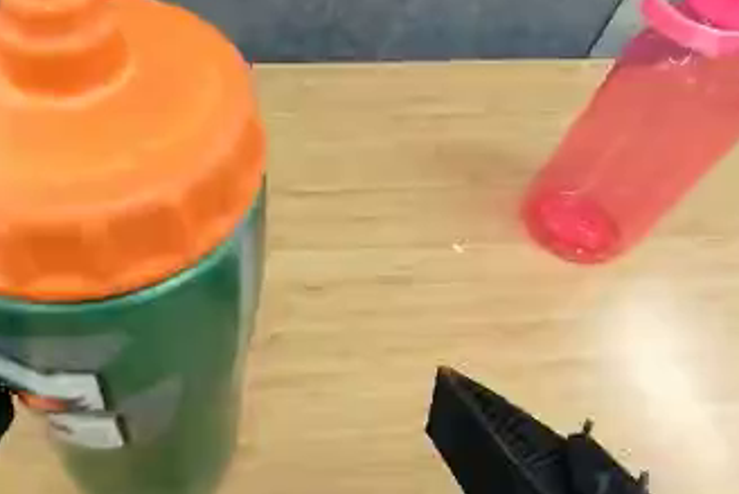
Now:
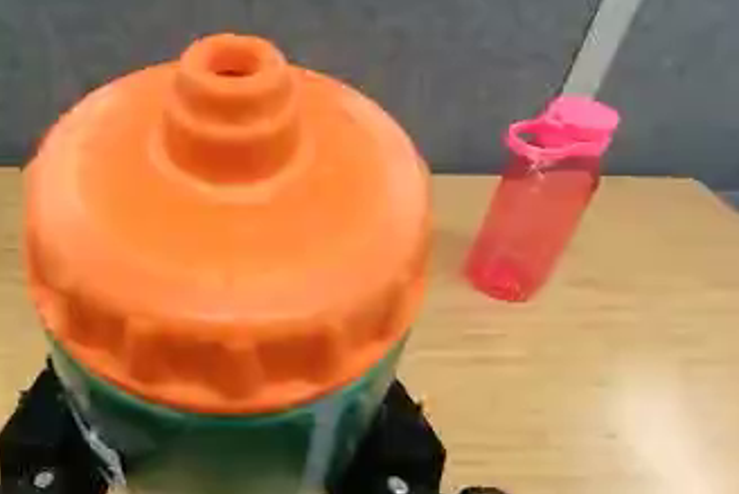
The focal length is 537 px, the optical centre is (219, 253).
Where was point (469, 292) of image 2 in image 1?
[530, 247]
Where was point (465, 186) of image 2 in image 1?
[514, 75]
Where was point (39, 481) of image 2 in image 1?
on the gripper
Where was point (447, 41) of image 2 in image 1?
out of view
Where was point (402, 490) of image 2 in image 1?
on the gripper
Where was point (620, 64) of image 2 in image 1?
out of view
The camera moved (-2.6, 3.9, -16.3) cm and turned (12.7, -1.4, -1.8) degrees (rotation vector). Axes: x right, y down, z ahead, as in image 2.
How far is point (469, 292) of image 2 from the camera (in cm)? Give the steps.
Match in image 1: (530, 247)
Lens distortion: small
With the camera's turn undone = (530, 247) rotated by (-12.7, 1.4, 1.8) degrees = (554, 379)
Parallax in y = 379 − 292 = 87 px
Pixels from centre = 379 − 253 = 126 px
Depth = (focal length × move down − pixels from centre × move ahead) / parallax = (537 × 3.9 − 126 × (-16.3)) / 87 = (2094.3 − (-2053.8)) / 87 = 4148.1 / 87 = 47.7 cm
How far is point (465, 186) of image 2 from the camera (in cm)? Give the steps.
Match in image 1: (514, 75)
Lens distortion: small
With the camera's turn undone = (514, 75) rotated by (-12.7, 1.4, 1.8) degrees = (521, 208)
Parallax in x = 521 − 465 = 56 px
Pixels from centre = 521 − 219 = 302 px
Depth = (focal length × move right − pixels from centre × move ahead) / parallax = (537 × (-2.6) − 302 × (-16.3)) / 56 = (-1396.2 − (-4922.6)) / 56 = 3526.4 / 56 = 63.0 cm
